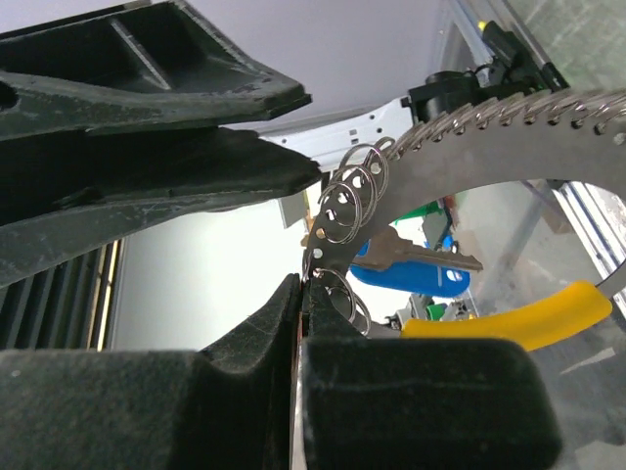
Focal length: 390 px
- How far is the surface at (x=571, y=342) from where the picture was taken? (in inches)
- Close to 18 in.
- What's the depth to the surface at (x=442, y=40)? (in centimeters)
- It's roughly 67 cm from the lens.
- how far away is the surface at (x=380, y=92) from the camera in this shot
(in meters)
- 0.79 m, roughly.
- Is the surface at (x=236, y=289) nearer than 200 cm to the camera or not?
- nope
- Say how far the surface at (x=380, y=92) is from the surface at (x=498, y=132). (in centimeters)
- Roughly 71 cm in a straight line.
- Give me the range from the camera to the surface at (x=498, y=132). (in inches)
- Looks like 5 in.
